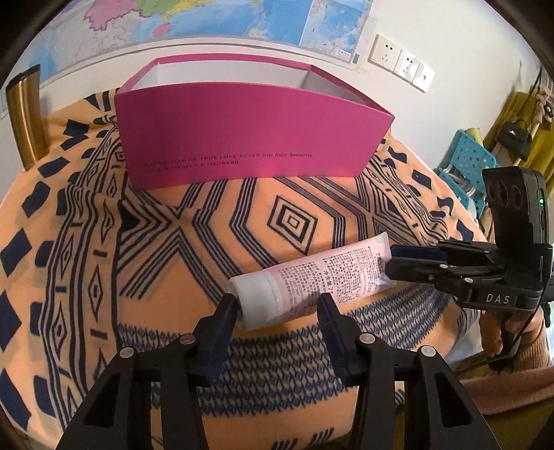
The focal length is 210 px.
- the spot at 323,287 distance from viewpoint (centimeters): 13
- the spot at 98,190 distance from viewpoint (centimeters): 17
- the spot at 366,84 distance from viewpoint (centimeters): 39
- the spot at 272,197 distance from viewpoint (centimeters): 21
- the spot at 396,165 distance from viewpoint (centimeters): 34
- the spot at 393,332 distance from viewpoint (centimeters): 15
